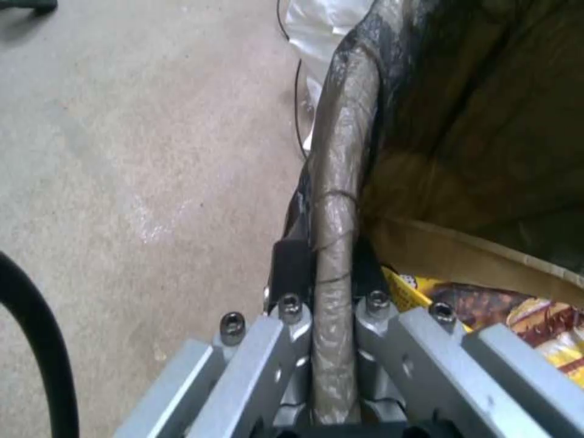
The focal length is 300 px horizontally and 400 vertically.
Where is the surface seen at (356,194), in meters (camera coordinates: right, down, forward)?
(0.025, -0.007, 0.116)

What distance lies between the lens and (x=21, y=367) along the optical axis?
0.472 meters

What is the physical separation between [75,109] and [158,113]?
225 mm

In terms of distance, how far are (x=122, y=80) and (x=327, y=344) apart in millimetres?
951

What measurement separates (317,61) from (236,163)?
245 millimetres

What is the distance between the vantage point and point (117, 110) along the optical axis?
2.547ft

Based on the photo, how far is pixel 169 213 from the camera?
2.021 ft

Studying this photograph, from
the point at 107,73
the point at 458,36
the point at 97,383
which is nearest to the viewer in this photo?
the point at 458,36

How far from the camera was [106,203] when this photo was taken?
630mm

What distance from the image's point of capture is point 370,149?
0.440 ft

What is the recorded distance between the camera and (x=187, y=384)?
7.8cm

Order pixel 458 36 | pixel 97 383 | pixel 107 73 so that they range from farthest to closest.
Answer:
pixel 107 73
pixel 97 383
pixel 458 36

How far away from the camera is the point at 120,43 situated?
933 millimetres

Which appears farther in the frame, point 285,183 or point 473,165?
point 285,183

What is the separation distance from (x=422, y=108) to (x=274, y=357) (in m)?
0.155

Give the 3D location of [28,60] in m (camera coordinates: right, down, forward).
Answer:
(-0.789, -0.360, 0.890)

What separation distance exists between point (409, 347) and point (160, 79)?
91.9 centimetres

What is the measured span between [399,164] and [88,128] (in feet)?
2.649

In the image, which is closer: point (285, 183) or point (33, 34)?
point (285, 183)

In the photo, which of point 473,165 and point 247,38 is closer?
point 473,165

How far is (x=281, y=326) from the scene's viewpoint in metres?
0.087

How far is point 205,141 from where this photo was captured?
0.718 metres

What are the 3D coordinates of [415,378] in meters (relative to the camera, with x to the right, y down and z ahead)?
(0.034, 0.032, 0.080)
